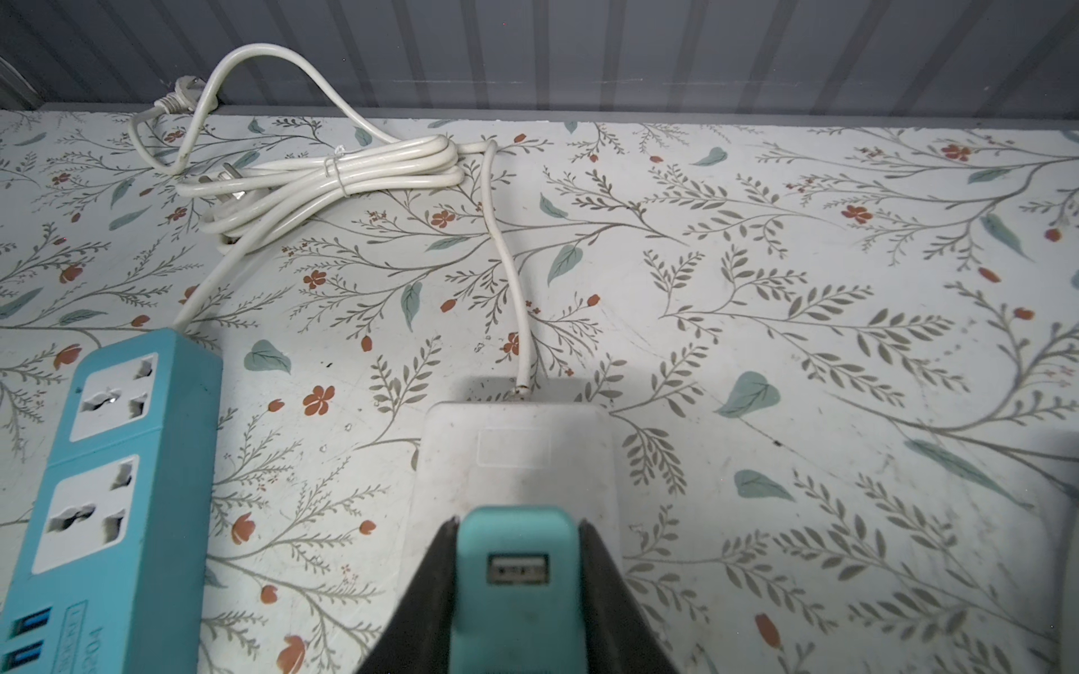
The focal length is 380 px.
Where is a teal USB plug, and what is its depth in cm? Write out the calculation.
Location: (518, 616)
Endpoints: (456, 590), (581, 590)
Apparent span = 581 − 456 = 125 px
Real span ≈ 2.5 cm
Depth = focal length × real span / apparent span = 380 × 2.5 / 125 = 7.6 cm
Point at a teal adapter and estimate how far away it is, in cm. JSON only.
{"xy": [103, 609], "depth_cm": 13.3}
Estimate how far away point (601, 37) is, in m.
0.294
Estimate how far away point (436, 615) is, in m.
0.067
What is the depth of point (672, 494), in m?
0.164
